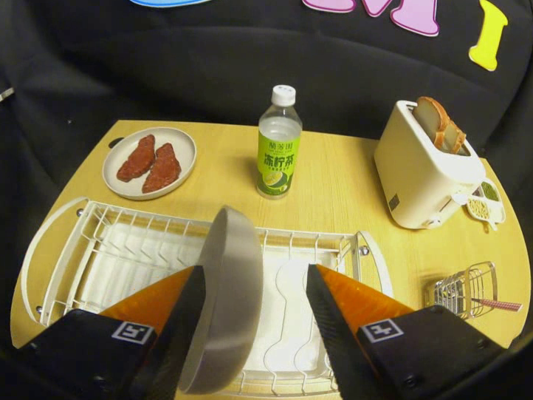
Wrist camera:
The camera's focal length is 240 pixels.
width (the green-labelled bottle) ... 0.06 metres
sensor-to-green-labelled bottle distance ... 0.32 metres
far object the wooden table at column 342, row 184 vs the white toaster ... the wooden table
